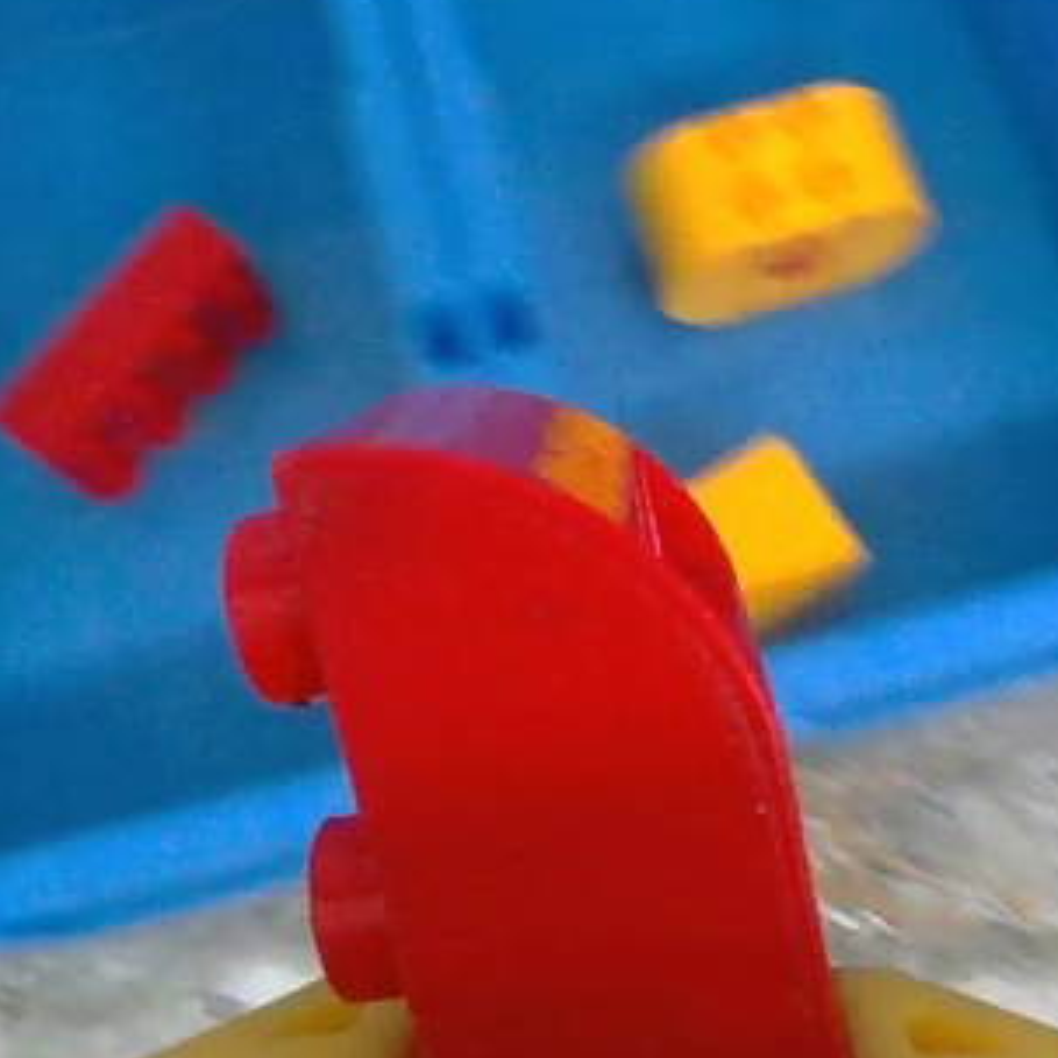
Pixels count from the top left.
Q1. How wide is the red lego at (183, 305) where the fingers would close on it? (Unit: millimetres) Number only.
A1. 32

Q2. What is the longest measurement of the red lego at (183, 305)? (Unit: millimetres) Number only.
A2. 63

